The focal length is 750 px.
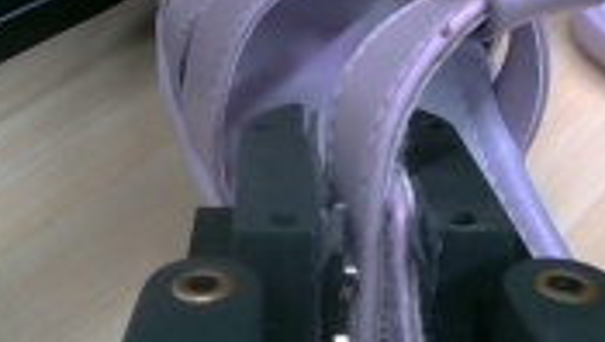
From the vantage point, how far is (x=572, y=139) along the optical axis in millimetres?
200

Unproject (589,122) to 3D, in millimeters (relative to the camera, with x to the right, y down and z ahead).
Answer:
(77, -13, 204)

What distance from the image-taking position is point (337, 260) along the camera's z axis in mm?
86

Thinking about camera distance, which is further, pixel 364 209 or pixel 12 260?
pixel 12 260

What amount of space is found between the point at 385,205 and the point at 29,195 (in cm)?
11.0

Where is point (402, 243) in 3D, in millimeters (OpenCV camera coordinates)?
(11, 8, 85)

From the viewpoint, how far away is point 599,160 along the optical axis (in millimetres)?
197

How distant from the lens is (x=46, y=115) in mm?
183

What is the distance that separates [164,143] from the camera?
182 mm

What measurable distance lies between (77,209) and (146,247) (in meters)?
0.019

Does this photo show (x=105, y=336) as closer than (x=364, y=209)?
No

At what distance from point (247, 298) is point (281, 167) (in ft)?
0.080

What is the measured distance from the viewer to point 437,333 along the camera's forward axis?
0.082m

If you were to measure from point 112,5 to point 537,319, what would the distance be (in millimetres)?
166

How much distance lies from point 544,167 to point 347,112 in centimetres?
11.7

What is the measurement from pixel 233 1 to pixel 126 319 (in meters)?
0.075

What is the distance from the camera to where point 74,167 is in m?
0.175

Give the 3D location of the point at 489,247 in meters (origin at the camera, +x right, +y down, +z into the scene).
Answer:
(0.019, 0.008, 0.079)

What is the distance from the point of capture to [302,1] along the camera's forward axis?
126 mm

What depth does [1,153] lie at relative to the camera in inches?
6.87
